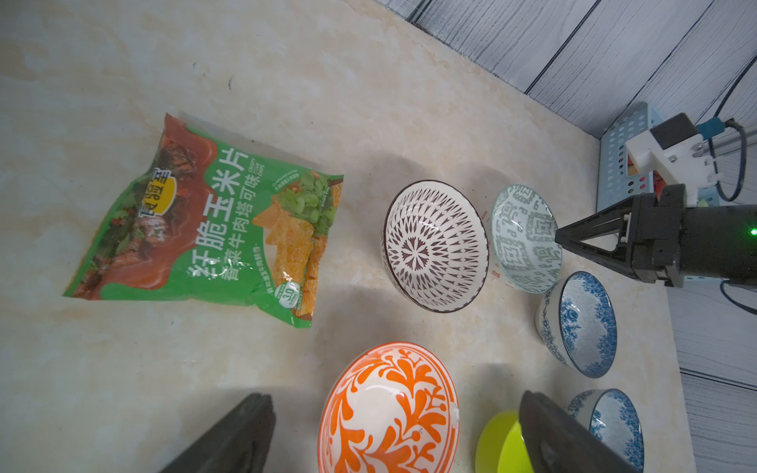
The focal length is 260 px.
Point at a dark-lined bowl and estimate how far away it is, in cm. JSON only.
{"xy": [434, 245], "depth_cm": 26.6}
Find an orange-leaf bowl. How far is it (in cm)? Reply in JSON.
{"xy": [389, 412], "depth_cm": 23.3}
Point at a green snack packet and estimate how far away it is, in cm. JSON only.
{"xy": [206, 225], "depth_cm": 17.6}
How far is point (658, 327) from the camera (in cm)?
50.1
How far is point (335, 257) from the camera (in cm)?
25.0
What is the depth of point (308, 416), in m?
0.22
